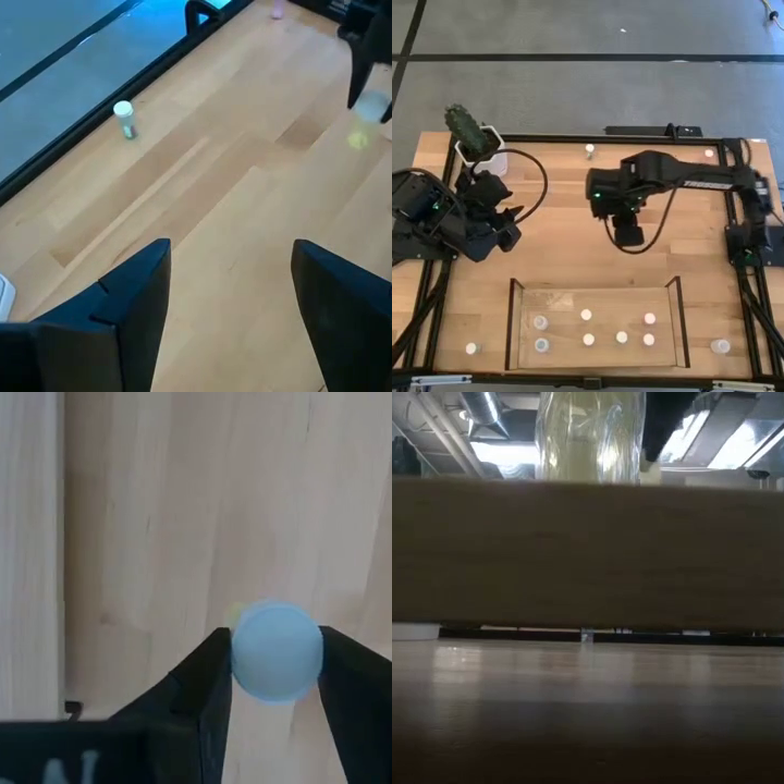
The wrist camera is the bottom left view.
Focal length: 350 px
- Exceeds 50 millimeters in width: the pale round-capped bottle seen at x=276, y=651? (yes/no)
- no
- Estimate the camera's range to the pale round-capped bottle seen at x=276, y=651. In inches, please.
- 3.5 inches
